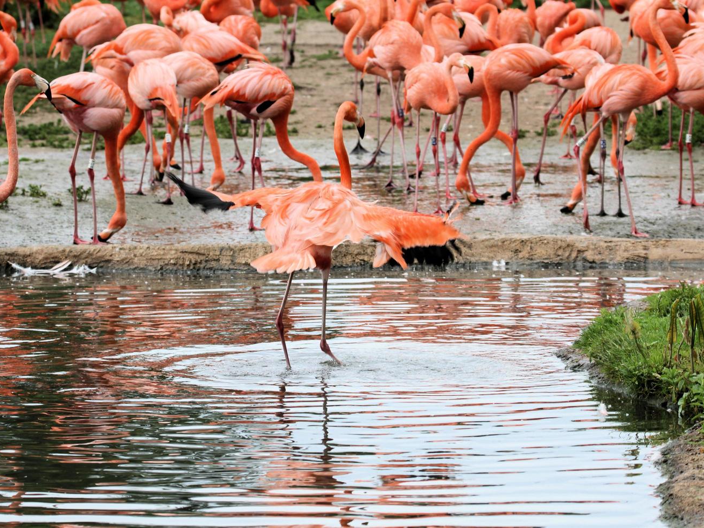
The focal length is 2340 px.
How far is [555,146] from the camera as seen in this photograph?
2592cm

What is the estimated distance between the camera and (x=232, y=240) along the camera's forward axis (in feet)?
57.2

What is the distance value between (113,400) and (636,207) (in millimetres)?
11151

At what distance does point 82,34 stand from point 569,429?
54.0ft

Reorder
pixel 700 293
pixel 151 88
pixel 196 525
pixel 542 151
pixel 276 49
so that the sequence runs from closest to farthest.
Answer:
pixel 196 525 < pixel 700 293 < pixel 151 88 < pixel 542 151 < pixel 276 49

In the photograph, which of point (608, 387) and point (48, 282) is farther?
point (48, 282)

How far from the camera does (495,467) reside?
727cm

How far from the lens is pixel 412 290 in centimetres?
1400

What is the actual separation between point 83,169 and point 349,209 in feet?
39.6

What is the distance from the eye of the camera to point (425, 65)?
1907 centimetres

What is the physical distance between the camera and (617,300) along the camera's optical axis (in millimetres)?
13146

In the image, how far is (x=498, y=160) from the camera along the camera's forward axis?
80.0 ft

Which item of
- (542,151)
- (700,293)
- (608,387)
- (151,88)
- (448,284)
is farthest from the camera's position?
(542,151)

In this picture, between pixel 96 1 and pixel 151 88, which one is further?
pixel 96 1

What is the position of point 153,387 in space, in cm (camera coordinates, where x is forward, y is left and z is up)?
(947, 80, -50)

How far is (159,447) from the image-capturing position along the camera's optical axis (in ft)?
25.4

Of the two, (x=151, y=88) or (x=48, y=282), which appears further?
(x=151, y=88)

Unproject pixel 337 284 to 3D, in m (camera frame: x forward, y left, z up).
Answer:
(14.66, 0.09, -0.13)

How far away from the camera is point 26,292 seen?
1410 cm

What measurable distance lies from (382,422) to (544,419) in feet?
1.90

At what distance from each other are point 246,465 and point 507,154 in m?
18.0

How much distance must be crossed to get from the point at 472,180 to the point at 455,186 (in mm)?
1768

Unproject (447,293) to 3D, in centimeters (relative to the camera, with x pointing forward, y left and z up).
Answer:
(1370, -56, -17)
